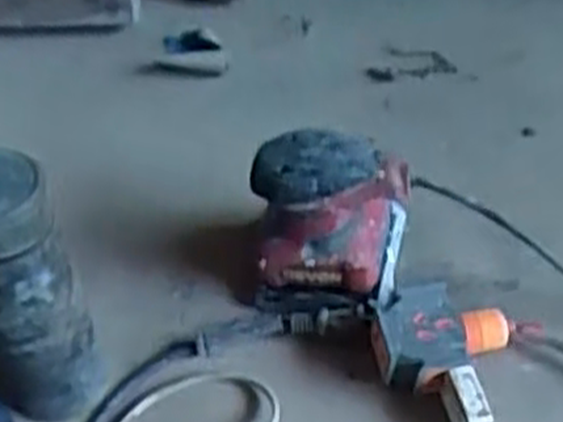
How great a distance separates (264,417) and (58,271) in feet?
0.586

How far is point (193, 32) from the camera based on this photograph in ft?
3.476

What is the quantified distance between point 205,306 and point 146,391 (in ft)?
0.277

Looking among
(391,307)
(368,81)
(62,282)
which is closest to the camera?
(62,282)

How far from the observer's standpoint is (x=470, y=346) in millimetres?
707

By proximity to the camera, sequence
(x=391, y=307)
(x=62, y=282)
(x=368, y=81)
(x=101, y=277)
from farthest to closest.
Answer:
(x=368, y=81), (x=101, y=277), (x=391, y=307), (x=62, y=282)

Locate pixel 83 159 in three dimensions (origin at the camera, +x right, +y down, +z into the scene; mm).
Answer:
(-203, -53, 1027)

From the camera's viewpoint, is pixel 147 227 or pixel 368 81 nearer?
pixel 147 227

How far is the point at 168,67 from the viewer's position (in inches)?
39.96

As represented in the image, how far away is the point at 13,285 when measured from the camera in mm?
613

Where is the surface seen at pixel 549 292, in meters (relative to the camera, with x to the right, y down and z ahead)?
(0.205, 0.063, 0.745)

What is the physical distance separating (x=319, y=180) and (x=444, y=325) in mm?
135

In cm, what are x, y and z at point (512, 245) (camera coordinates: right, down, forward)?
(17.4, 2.6, 73.8)

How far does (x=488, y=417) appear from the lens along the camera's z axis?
0.664m

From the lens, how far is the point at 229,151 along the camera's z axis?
0.896 meters

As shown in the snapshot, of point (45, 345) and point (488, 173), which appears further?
point (488, 173)

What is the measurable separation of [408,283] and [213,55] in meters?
0.395

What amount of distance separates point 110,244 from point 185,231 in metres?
0.065

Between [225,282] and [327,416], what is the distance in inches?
5.60

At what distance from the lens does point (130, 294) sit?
0.812 metres

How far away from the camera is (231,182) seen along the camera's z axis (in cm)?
94.1

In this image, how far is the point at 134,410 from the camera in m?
0.721

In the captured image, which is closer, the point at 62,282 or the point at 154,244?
the point at 62,282
